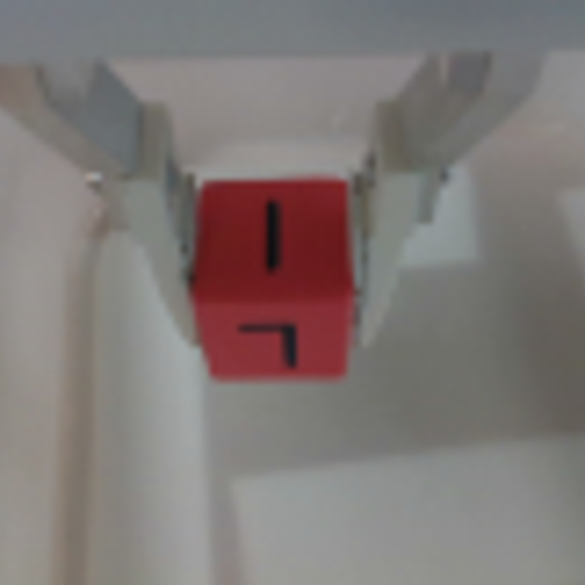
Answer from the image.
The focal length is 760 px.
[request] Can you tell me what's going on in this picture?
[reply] A pair of grey gripper fingers is holding a red cube with black line markings above a pale, whitish surface.
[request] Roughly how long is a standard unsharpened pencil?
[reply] About 19 centimetres
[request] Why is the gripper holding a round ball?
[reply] It's holding a cube, not a ball.
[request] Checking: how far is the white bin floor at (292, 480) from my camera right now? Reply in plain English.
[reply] The white bin floor at (292, 480) appears at a camera distance of 27 cm.
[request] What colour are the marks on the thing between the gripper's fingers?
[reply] Black
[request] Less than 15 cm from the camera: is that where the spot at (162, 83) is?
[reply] nope
